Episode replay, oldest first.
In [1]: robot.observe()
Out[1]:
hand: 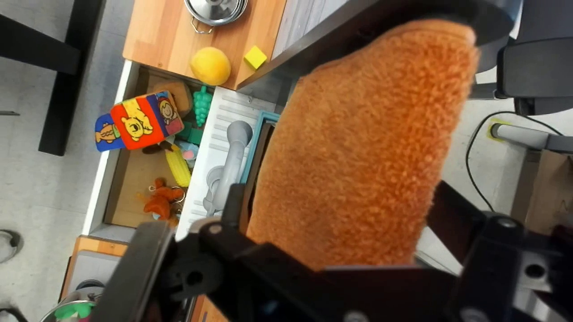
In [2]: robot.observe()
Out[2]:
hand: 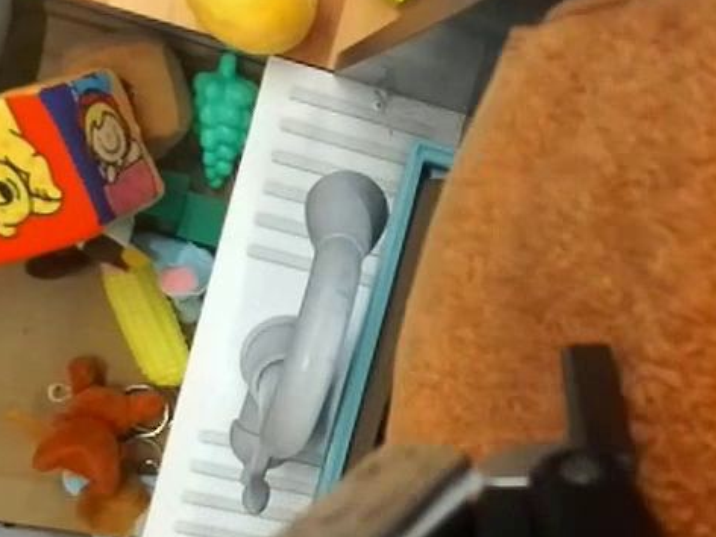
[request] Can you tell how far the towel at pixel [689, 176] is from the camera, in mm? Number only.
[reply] 148
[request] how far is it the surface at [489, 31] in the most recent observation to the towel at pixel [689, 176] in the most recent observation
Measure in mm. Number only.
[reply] 178
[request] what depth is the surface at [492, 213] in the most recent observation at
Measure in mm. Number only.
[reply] 204
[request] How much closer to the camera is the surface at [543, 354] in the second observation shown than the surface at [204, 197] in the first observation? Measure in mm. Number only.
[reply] 364
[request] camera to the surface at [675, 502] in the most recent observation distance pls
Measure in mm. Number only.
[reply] 143
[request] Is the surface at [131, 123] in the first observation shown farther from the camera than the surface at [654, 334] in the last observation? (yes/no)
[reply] Yes
